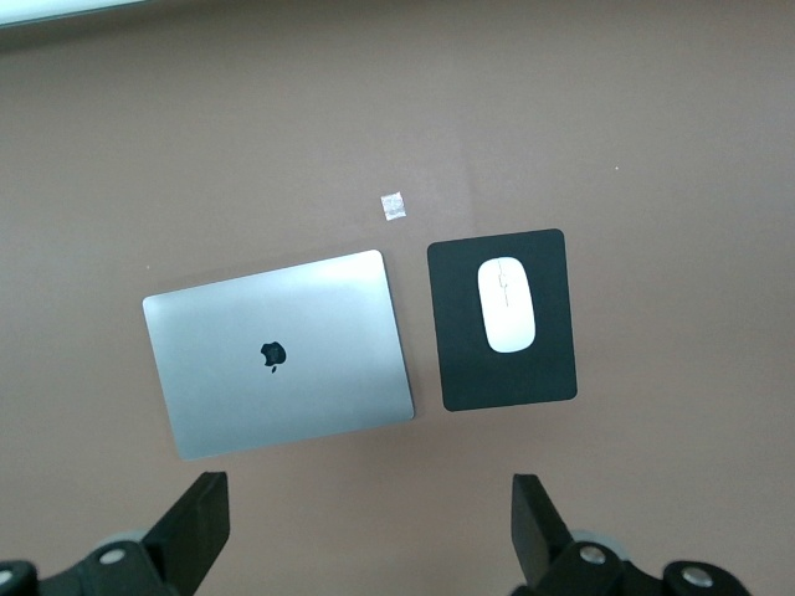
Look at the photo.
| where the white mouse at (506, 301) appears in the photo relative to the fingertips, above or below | above |
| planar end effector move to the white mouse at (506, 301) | 13.5 centimetres right / 2.9 centimetres up |
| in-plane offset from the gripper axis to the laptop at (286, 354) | 13.0 centimetres left / 3.7 centimetres down |
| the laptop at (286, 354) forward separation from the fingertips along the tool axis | 41.9 centimetres |
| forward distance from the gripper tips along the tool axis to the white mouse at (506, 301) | 41.7 centimetres |
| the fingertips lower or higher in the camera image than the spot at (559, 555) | higher |
